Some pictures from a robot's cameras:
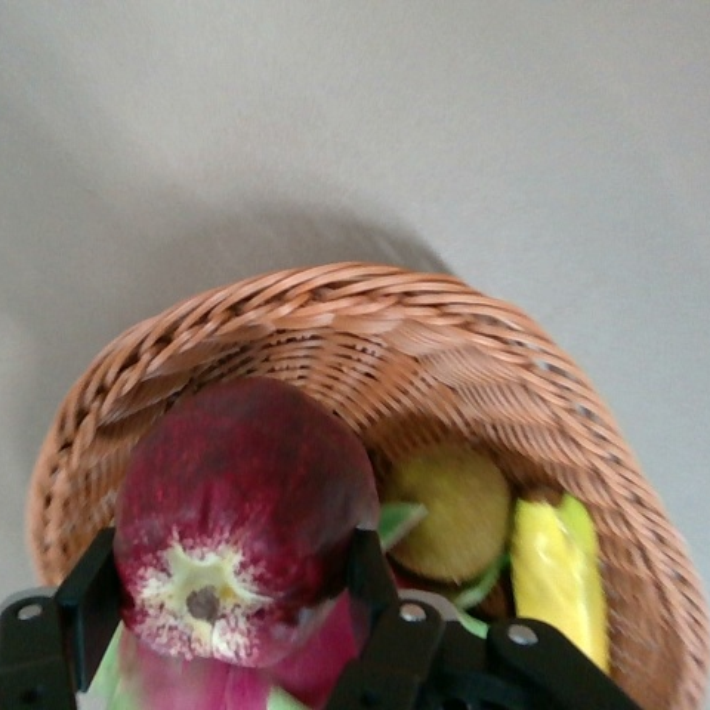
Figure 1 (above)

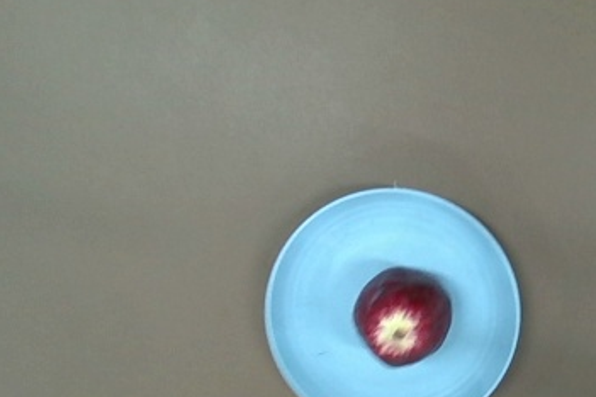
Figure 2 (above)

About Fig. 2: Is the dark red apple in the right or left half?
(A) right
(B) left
(A)
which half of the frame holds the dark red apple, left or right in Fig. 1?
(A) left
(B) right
(A)
